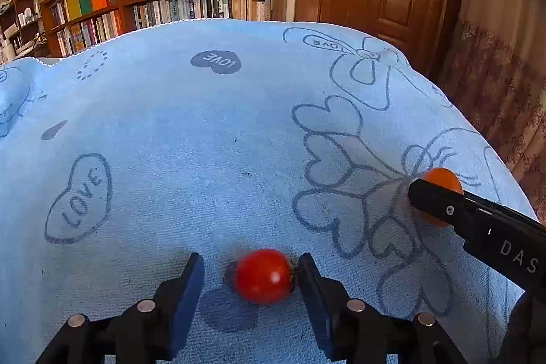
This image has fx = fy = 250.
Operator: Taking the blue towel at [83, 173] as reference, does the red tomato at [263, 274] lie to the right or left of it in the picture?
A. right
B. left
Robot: A
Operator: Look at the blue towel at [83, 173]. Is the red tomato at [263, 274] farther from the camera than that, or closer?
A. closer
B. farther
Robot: A
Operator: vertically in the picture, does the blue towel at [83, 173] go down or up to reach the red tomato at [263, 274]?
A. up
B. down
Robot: B
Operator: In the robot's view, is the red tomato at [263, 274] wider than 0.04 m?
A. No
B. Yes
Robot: A
